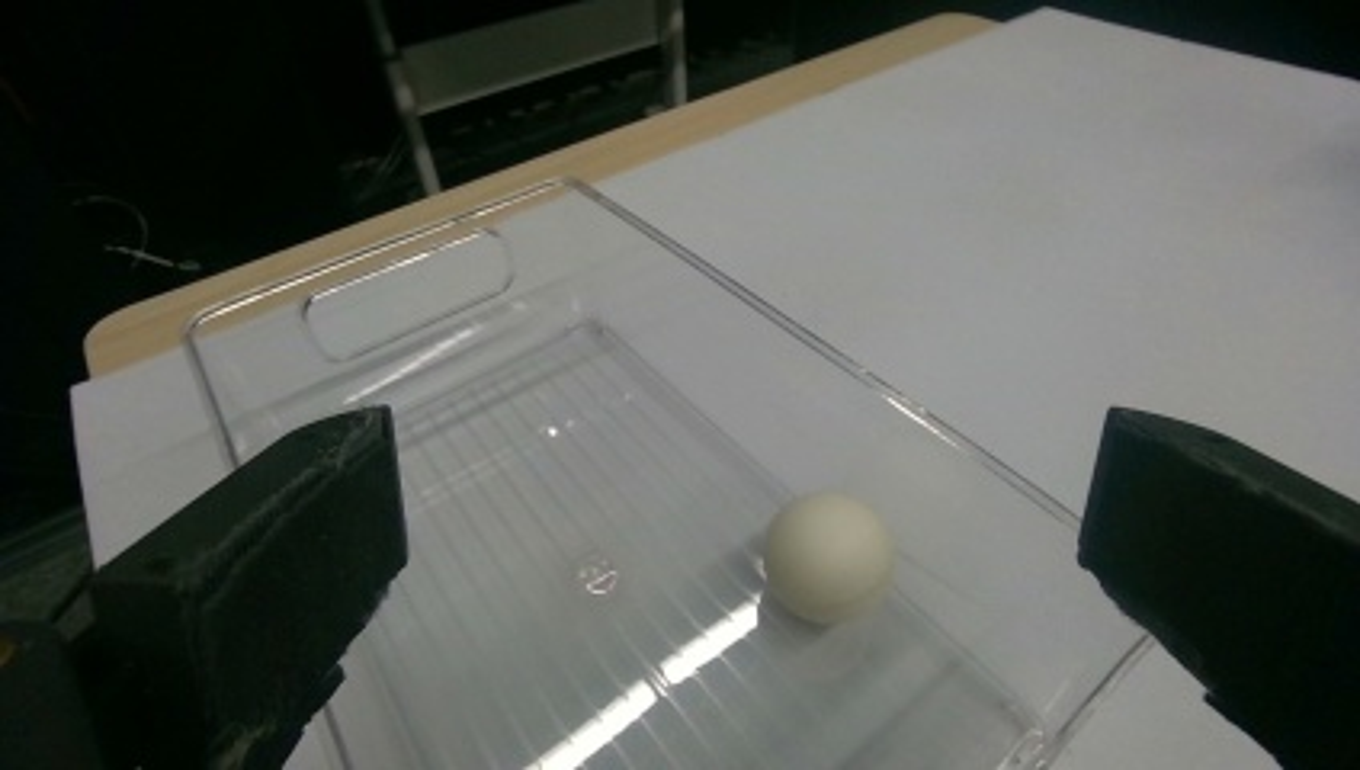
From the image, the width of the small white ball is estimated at 0.040 m.
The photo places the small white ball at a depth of 0.210 m.
